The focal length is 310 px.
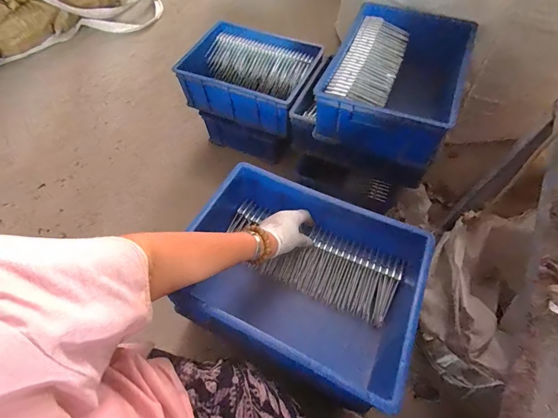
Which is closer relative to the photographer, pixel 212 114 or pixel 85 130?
pixel 212 114

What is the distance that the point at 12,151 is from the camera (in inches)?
46.34

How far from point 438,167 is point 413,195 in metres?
0.326

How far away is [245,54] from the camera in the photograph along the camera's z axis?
106.9cm

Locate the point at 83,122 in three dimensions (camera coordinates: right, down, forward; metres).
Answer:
(-0.798, -0.353, 1.255)

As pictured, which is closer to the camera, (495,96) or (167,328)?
(167,328)

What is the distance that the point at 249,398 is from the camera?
398 mm

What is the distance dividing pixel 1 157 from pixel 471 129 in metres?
1.703

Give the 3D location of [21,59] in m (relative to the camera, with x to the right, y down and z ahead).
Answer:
(-1.202, -0.700, 1.438)

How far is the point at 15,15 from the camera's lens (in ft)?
4.457

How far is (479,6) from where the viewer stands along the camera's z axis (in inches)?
30.33

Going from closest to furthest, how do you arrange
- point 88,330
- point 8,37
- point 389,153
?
point 88,330 < point 389,153 < point 8,37

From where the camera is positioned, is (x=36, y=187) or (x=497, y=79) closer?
(x=497, y=79)

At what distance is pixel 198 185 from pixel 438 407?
96.3 centimetres

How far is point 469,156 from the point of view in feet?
3.551

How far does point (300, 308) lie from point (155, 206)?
73.8cm

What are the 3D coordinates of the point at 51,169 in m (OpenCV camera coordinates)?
(-0.835, -0.145, 1.128)

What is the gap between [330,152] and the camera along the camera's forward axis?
848 millimetres

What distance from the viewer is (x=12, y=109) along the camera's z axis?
1.284m

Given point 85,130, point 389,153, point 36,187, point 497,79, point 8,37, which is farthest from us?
point 8,37

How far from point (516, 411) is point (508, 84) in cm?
93.2

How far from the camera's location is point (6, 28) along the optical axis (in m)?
1.338

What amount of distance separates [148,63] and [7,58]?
0.635m
